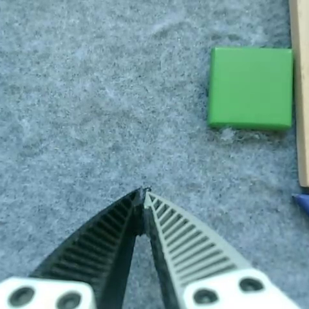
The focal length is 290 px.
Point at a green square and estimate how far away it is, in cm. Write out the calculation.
Location: (250, 87)
Opposite edges: (209, 86), (293, 90)
Span in the image = sqrt((293 - 209)^2 + (90 - 86)^2) = 84 px
True span ≈ 3.5 cm
Depth = focal length * true span / span in the image = 290 * 3.5 / 84 = 12.1 cm
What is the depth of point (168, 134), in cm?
13.3
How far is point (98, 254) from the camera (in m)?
0.09
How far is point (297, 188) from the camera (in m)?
0.13
